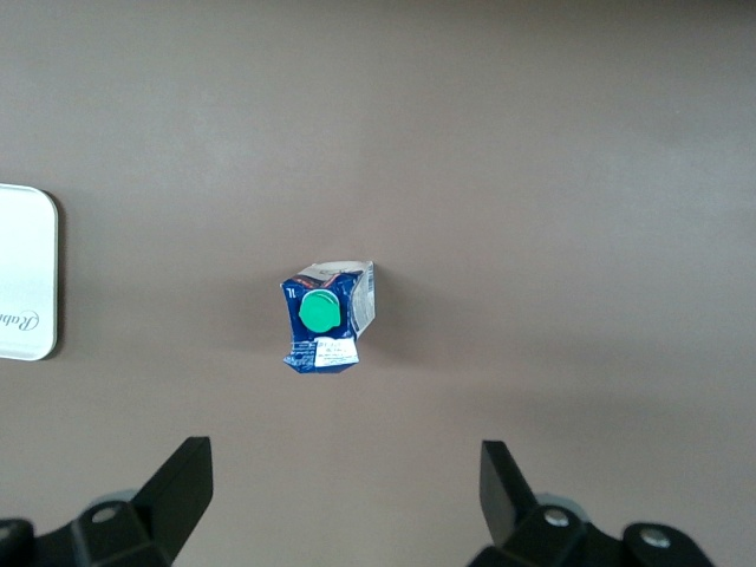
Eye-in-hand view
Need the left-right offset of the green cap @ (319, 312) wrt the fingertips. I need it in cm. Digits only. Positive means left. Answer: 3.6
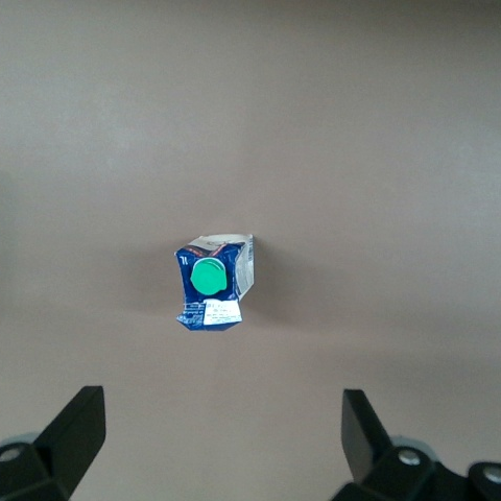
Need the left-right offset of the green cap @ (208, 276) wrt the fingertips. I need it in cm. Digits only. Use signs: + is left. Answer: 2.9
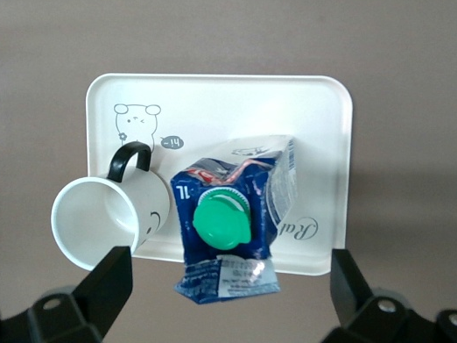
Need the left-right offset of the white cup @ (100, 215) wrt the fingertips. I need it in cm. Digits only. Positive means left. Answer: 16.6
